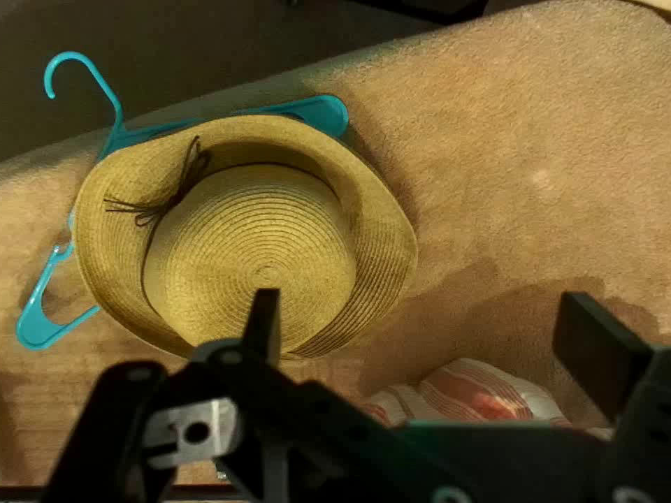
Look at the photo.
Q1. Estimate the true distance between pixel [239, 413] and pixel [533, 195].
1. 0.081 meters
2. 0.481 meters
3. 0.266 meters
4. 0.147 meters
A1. 2

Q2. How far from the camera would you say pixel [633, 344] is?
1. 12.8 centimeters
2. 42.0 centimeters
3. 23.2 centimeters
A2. 1

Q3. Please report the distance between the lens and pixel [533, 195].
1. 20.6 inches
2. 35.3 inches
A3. 1

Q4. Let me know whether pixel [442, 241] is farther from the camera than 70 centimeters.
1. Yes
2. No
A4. 2

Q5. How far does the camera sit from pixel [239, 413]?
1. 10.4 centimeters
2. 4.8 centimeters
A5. 1

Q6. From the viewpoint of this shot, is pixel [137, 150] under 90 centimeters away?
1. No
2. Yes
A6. 2

